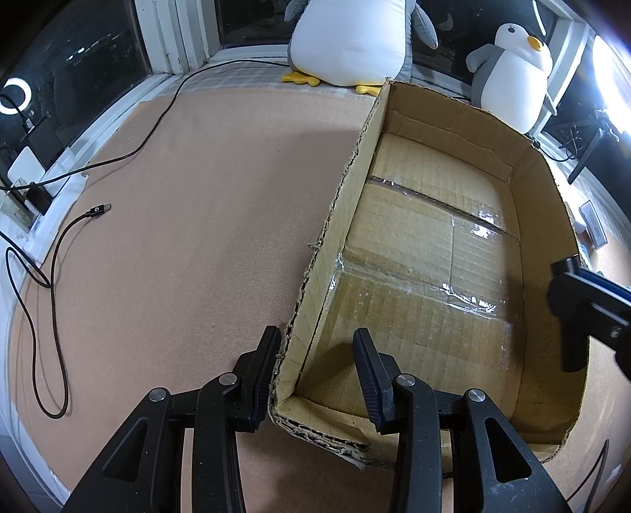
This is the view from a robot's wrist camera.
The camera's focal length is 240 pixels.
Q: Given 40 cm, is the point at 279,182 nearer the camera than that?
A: yes
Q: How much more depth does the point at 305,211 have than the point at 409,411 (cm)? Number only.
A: 10.6
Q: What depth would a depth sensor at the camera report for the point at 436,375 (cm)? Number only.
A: 11.9
